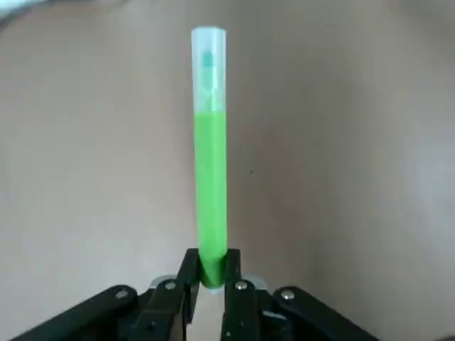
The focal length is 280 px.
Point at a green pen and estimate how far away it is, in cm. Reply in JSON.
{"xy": [207, 39], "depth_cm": 11.9}
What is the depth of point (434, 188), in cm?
39.6
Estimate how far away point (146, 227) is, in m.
0.380
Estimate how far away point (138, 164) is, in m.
0.380
